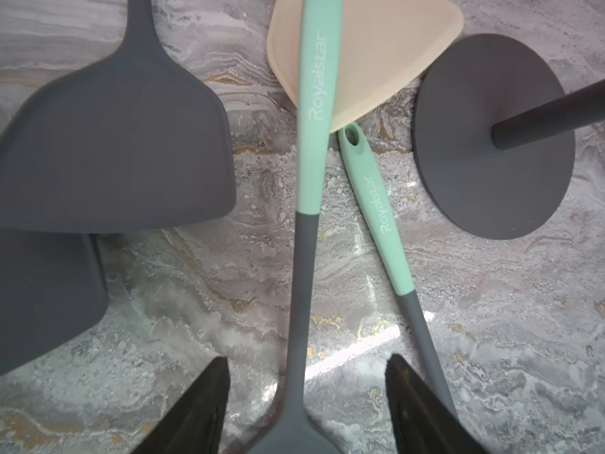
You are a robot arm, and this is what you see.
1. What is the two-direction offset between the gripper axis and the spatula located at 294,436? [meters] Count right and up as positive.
[-0.008, -0.088]
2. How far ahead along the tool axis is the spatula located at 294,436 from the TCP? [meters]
0.020
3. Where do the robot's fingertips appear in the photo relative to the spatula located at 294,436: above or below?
above
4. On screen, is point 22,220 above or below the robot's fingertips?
above
